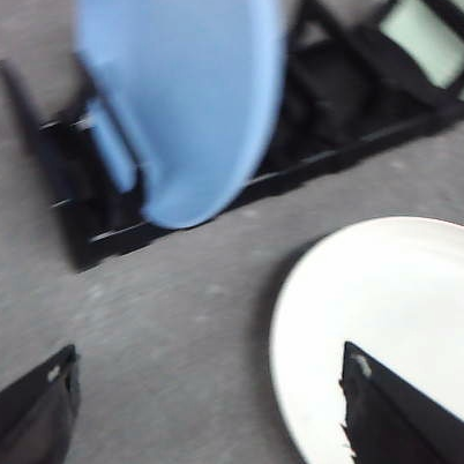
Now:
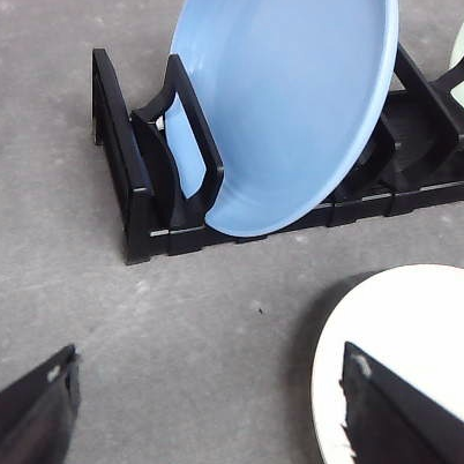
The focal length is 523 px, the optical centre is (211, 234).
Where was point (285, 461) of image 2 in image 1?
[260, 438]
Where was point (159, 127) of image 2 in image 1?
[83, 127]
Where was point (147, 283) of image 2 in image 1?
[100, 287]
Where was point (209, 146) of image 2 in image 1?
[131, 143]
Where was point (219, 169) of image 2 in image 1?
[145, 164]
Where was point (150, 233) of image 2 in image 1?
[91, 239]
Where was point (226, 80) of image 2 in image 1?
[144, 65]
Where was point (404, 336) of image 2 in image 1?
[364, 292]
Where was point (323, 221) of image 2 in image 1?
[270, 191]
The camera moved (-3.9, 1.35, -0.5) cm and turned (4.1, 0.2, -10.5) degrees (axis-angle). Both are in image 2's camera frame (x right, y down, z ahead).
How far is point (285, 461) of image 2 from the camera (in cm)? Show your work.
Same point in image 1: (260, 438)
Lens distortion: small
With the camera's turn undone = (260, 438) rotated by (-4.1, -0.2, 10.5) degrees = (217, 488)
Shift in x = 217 - 285 = -68 px
Pixels from centre = 217 - 211 = 6 px
Depth = (focal length * move right - pixels from centre * move ahead) / shift = (523 * (-3.9) - 6 * (-0.5)) / (-68) = (-2039.7 - (-3)) / (-68) = -2036.7 / (-68) = 30.0 cm
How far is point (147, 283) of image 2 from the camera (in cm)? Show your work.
Same point in image 1: (100, 287)
Lens distortion: small
With the camera's turn undone = (100, 287) rotated by (-4.1, -0.2, 10.5) degrees = (86, 303)
Shift in x = 86 - 147 = -61 px
Pixels from centre = 86 - 211 = -125 px
Depth = (focal length * move right - pixels from centre * move ahead) / shift = (523 * (-3.9) - (-125) * (-0.5)) / (-61) = (-2039.7 - 62.5) / (-61) = -2102.2 / (-61) = 34.5 cm
